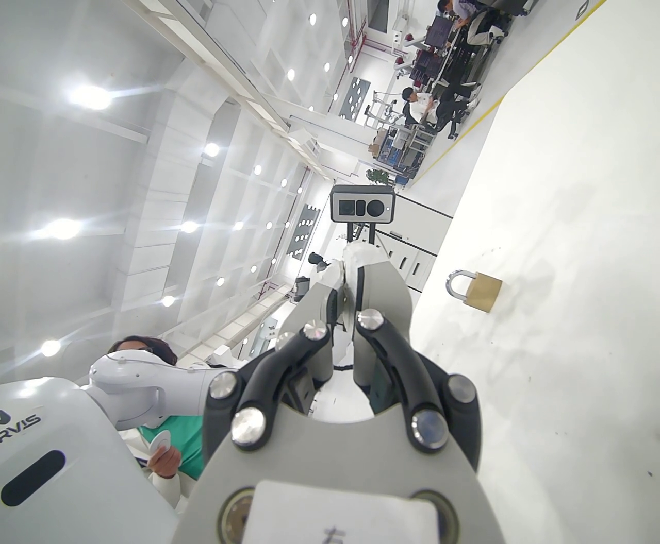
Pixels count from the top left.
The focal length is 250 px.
Input: farther from camera: point x=511, y=74 or the white table near x=567, y=232?
Output: Point x=511, y=74.
Input: farther from camera: point x=214, y=262 or point x=283, y=309?
Output: Point x=283, y=309.
Input: farther from camera: point x=251, y=34 or point x=256, y=203?
Output: Point x=256, y=203.
Input: farther from camera: point x=348, y=146 or point x=500, y=172?
Output: Point x=348, y=146.
